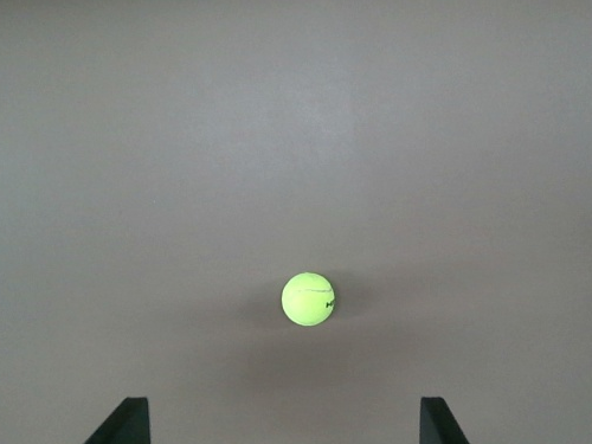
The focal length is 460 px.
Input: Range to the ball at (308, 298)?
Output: 55.1 centimeters
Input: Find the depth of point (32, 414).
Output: 62.8 centimeters
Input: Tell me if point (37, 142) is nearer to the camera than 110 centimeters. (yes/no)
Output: Yes
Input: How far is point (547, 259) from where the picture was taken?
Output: 59.2 centimeters
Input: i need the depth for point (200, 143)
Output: 59.5 centimeters
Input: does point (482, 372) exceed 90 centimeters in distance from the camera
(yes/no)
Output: No
